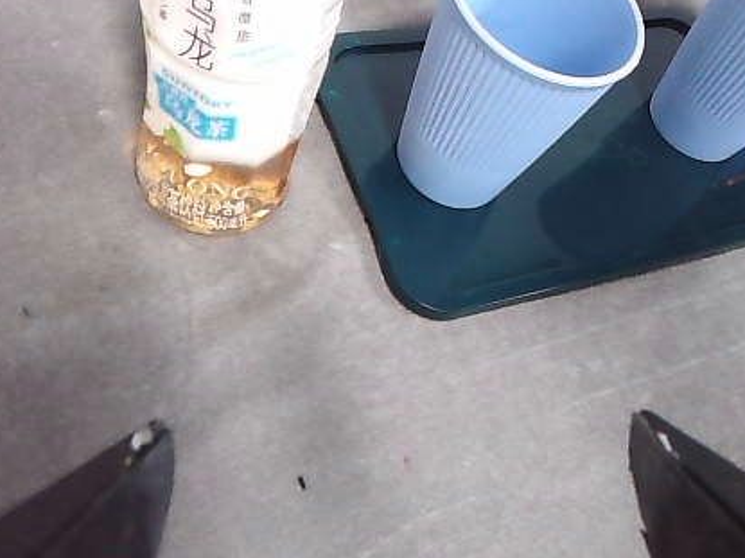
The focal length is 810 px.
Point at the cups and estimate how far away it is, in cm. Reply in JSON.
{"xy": [516, 63], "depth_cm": 29.4}
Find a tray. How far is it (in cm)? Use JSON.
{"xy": [587, 226], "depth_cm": 40.6}
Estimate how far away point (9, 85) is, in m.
0.354
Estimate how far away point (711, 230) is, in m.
0.430
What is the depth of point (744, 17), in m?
0.381
